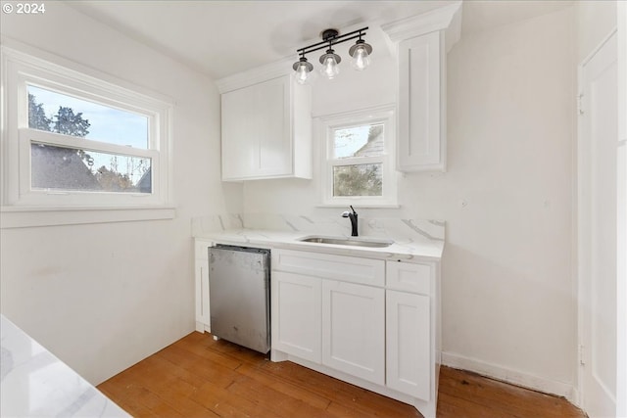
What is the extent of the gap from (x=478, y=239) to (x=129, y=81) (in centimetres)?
283

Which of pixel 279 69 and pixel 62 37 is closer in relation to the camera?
pixel 62 37

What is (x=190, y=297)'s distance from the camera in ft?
7.84

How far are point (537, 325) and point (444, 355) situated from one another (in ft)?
2.13

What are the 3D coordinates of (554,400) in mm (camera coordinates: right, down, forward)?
(1498, 1196, 1597)

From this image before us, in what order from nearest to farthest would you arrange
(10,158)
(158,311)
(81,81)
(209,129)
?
(10,158), (81,81), (158,311), (209,129)

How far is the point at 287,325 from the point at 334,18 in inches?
85.3

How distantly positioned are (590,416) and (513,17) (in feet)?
8.10

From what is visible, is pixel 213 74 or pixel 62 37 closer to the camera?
pixel 62 37

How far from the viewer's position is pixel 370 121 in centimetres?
226

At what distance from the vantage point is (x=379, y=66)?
7.00 feet

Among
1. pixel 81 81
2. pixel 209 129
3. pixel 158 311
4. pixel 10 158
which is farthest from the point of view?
pixel 209 129

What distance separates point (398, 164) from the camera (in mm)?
1815

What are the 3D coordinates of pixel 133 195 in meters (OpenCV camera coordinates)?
(-1.42, -0.11, 2.03)

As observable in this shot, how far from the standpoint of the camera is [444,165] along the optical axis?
1699mm

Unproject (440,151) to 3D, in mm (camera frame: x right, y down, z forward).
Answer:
(830, -378, 1677)

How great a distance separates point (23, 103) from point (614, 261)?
3.30m

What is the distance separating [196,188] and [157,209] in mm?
428

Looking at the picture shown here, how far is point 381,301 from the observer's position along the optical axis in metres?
1.57

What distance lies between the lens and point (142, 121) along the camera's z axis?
2107 mm

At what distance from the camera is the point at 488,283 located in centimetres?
184

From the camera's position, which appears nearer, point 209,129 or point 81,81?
point 81,81

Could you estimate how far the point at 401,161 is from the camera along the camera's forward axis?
5.90 ft
